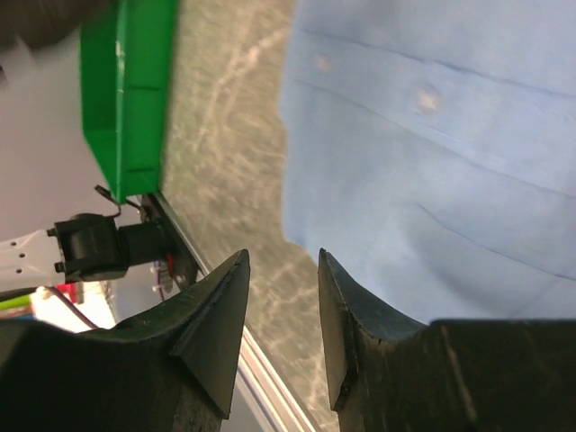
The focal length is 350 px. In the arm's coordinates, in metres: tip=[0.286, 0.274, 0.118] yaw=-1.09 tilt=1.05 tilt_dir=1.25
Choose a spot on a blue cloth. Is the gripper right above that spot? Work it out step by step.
Blue cloth: pixel (428, 112)
Spot straight below the gripper: (424, 221)
Offset right in the image ≈ -0.001 m
Offset up in the image ≈ 0.065 m
Image right, in the arm's axes = (cos(yaw), sin(yaw)) = (cos(-1.09), sin(-1.09)) = (0.462, -0.887)
Image up, in the arm's axes = (-sin(yaw), cos(yaw)) = (0.887, 0.462)
Move = offset right · image right + offset up · image up = -0.001 · (0.462, -0.887) + 0.065 · (0.887, 0.462) = (0.057, 0.031) m
Goal = tip + move = (0.286, 0.274) + (0.057, 0.031) = (0.343, 0.305) m
Length of the move = √(0.057² + 0.031²) = 0.065 m
Lined up (within 0.02 m)? 0.065 ≥ 0.02, so no
